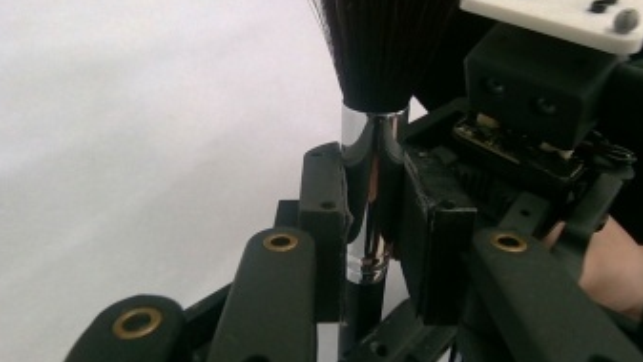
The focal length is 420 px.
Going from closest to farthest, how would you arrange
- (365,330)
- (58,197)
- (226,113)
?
(365,330) < (58,197) < (226,113)

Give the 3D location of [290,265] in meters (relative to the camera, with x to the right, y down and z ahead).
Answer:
(-0.005, 0.014, 0.068)

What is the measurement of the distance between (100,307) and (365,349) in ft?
0.386

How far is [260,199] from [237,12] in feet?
0.568

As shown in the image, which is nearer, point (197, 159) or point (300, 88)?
point (197, 159)

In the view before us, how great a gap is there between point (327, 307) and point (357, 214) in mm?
24

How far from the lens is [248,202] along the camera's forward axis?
23.9 cm

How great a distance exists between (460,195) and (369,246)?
1.05 inches

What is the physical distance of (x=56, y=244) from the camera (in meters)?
0.163

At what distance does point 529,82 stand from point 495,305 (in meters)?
0.103

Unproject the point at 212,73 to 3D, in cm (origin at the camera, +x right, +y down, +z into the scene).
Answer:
(-7.2, -7.2, 27.6)

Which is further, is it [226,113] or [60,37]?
[226,113]

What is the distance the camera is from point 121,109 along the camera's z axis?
0.215 meters

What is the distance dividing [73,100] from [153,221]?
0.235 feet

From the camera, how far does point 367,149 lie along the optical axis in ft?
0.292

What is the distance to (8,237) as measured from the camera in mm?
154

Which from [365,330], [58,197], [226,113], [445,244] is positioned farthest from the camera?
[226,113]

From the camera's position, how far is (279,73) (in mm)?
327

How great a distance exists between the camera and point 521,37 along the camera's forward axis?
0.148 m

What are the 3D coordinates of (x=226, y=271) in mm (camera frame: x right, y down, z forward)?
(-47, 45, 206)

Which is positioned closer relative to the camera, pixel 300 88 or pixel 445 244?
pixel 445 244

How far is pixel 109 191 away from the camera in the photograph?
7.42 inches

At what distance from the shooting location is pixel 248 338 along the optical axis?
53 mm
